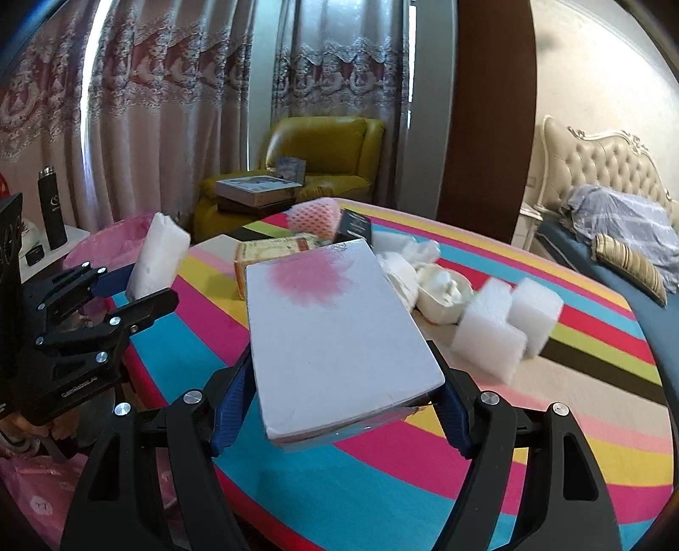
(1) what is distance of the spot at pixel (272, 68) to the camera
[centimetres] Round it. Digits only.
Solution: 169
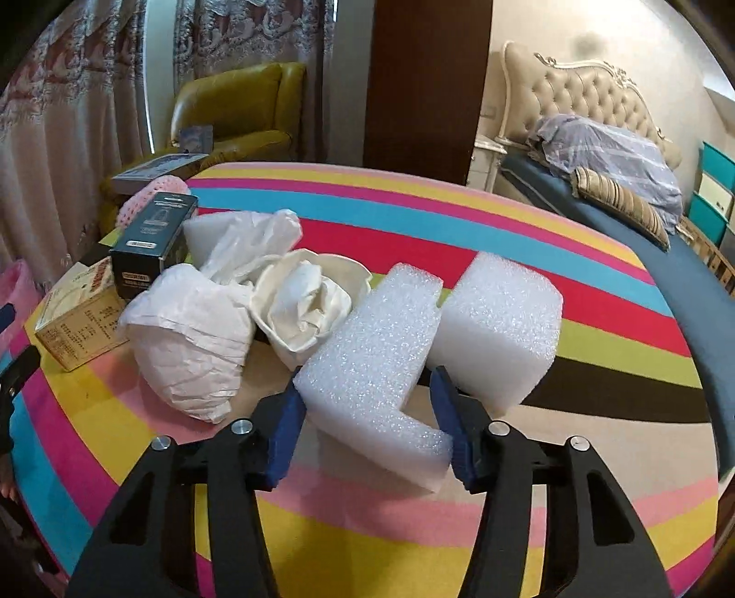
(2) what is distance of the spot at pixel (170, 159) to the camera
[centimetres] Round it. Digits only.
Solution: 98
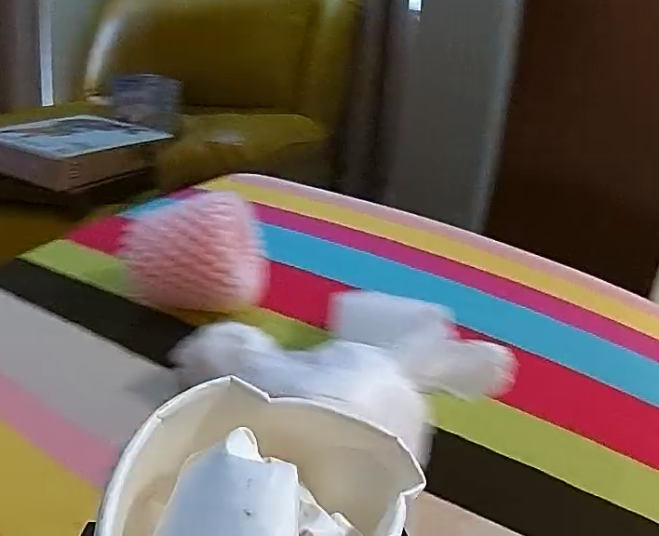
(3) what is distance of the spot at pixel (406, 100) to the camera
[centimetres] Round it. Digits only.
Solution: 182
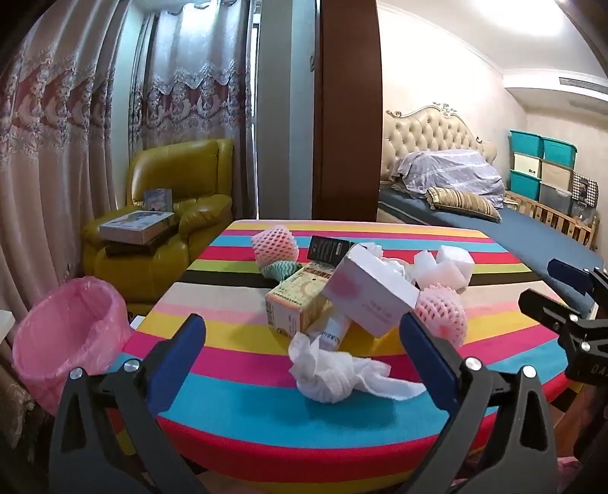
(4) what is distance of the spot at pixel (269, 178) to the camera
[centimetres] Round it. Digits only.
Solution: 182
